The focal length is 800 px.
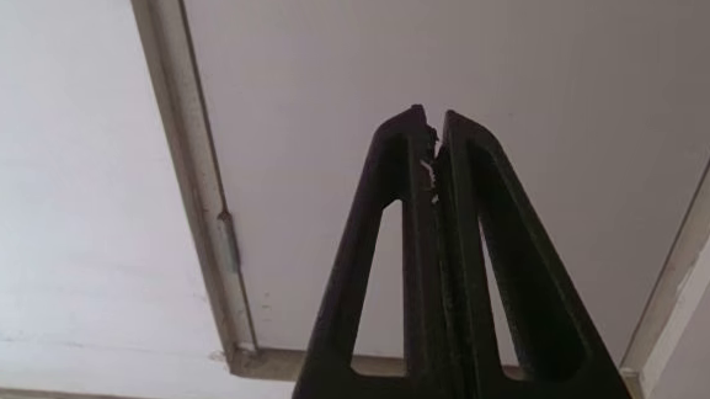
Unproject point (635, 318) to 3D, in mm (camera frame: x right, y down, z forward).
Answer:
(344, 144, 986)

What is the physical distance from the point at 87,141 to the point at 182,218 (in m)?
0.135

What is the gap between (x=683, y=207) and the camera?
2.719ft

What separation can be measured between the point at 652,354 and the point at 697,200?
0.290 metres

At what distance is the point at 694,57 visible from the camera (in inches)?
26.91

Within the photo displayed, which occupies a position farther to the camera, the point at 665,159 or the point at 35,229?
the point at 35,229

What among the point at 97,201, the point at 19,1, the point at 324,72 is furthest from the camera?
the point at 97,201

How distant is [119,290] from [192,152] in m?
0.248

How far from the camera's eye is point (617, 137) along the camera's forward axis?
2.498 feet

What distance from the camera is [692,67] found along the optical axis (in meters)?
0.693

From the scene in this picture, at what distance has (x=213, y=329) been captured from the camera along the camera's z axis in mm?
1036

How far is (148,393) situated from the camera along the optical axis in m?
1.189

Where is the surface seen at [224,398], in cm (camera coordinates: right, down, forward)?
(-19.1, 28.6, 117.7)

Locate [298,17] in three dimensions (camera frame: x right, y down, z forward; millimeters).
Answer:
(-50, -159, 691)

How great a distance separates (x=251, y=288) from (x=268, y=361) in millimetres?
156

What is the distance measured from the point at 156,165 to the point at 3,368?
55.2 centimetres

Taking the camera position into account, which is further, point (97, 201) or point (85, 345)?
point (85, 345)

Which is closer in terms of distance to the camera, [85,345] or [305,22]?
[305,22]

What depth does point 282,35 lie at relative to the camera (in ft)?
2.320

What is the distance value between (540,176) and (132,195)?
424 mm

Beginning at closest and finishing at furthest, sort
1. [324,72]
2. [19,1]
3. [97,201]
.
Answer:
[19,1], [324,72], [97,201]

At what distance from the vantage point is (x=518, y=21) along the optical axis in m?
0.672

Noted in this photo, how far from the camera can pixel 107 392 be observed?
3.911 ft
